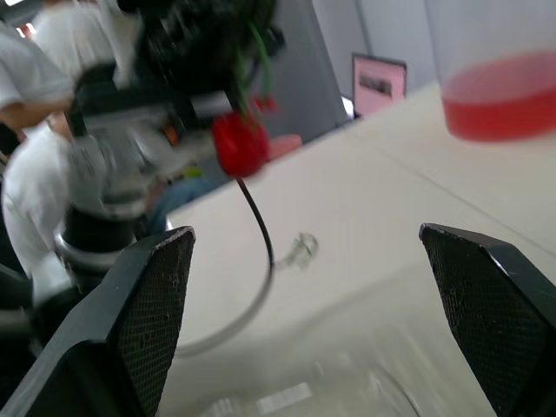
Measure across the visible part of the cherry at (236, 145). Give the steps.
Actual size ~ 2.6 cm
Endpoints: (216, 152), (266, 135)
Size in the image = sqrt((266 - 216)**2 + (152 - 135)**2) = 53 px
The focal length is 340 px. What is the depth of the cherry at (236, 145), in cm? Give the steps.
Depth = focal length * actual size / size in the image = 340 * 2.6 / 53 = 16.7 cm
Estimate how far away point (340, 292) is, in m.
0.344
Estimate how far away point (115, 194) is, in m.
0.264
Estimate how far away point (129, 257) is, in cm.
7.4
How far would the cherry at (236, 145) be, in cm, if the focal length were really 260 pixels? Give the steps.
Depth = focal length * actual size / size in the image = 260 * 2.6 / 53 = 12.8 cm
